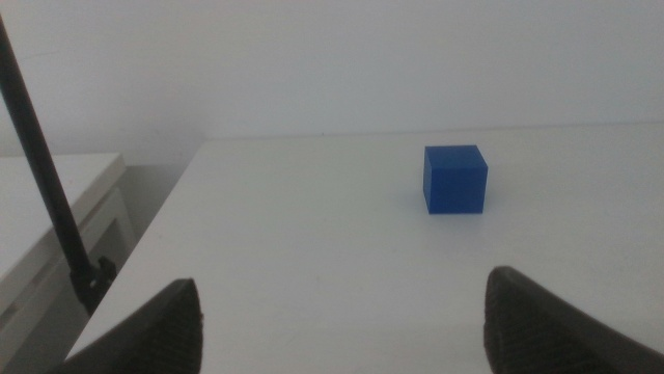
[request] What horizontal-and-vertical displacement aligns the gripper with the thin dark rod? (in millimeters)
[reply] That's 265 mm to the left and 13 mm up.
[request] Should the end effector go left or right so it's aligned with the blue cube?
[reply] Right, no doubt.
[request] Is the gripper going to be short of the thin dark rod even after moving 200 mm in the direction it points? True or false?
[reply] True
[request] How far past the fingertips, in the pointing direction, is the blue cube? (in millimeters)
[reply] Approximately 319 mm.
